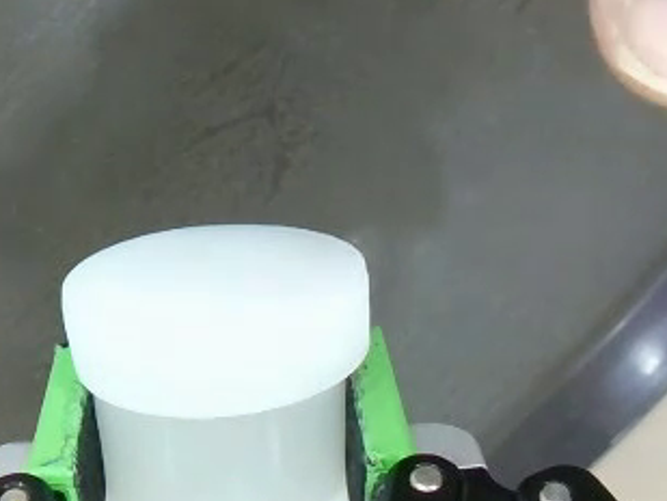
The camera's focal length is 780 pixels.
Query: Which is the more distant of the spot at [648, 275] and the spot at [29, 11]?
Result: the spot at [648, 275]
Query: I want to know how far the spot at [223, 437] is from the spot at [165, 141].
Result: 4.9 inches
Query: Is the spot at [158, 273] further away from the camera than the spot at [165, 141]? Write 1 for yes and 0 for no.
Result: 0
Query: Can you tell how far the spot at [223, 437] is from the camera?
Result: 4.7 inches
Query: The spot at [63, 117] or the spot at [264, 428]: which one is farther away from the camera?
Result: the spot at [63, 117]
